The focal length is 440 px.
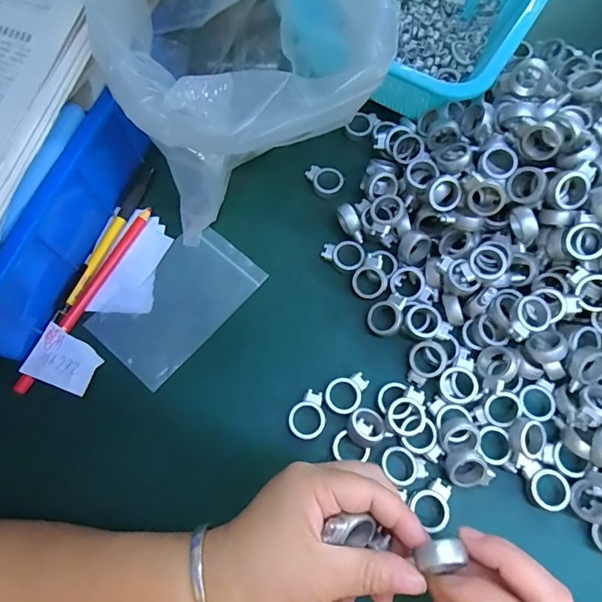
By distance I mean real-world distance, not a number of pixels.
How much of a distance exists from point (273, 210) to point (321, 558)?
0.851ft

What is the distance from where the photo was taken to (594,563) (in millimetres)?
284

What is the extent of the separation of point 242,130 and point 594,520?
32.4 centimetres

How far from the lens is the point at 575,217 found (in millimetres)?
312

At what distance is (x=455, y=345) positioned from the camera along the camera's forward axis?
0.33m

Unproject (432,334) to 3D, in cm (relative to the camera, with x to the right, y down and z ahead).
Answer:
(9.6, 2.5, 32.2)

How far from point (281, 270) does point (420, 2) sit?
31.1 cm

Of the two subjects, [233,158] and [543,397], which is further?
[233,158]

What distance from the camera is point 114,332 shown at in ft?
1.10

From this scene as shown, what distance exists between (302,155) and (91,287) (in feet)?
0.68

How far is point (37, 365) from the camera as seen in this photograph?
32.4cm

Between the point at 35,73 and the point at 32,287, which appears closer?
the point at 35,73

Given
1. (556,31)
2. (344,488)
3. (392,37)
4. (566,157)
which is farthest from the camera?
(556,31)

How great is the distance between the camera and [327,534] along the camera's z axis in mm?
226

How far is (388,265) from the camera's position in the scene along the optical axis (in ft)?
1.14

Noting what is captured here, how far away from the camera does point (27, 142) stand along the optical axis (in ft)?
0.84

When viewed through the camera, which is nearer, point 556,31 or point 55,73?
point 55,73

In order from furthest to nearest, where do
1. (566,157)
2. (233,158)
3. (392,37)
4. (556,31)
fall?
1. (556,31)
2. (233,158)
3. (566,157)
4. (392,37)

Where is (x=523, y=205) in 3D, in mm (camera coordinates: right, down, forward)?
(159, -68, 316)

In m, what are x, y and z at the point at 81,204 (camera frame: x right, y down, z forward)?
(-0.170, -0.075, 0.343)

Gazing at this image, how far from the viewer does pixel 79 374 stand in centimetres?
32.0

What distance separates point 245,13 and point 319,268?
20.9cm

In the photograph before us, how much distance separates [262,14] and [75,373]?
1.029 ft
